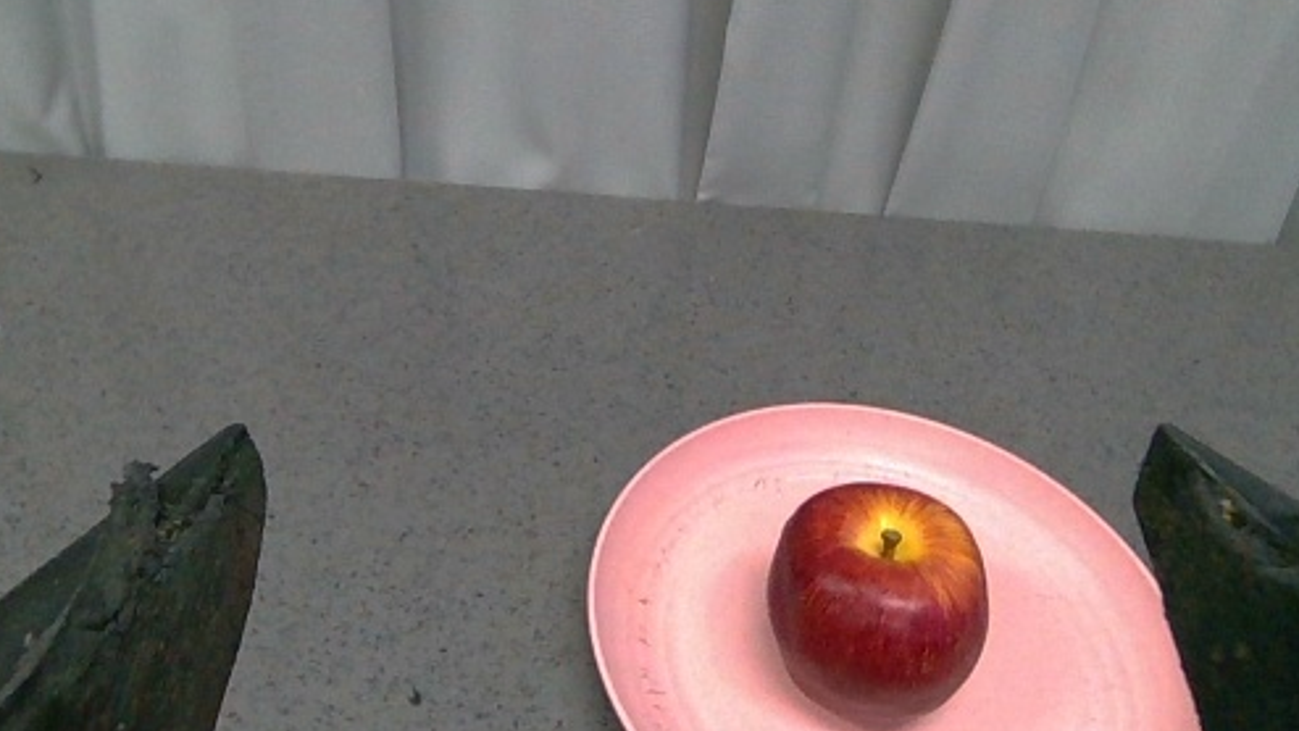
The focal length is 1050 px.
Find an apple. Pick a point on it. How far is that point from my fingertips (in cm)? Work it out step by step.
Where the fingertips would meet: at (699, 458), depth: about 10.2 cm
Apple: at (876, 569), depth: about 35.6 cm
Forward = object depth - fingertip depth = 35.6 - 10.2 = 25.4 cm
Right of the fingertips: about 8.6 cm
Down from the fingertips: about 8.4 cm
Straight-line distance = sqrt(forward^2 + right^2 + down^2) = sqrt(25.4^2 + 8.6^2 + 8.4^2) = 28.1 cm
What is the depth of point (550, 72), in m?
0.67
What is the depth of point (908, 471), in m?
0.48
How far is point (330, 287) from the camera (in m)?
0.61
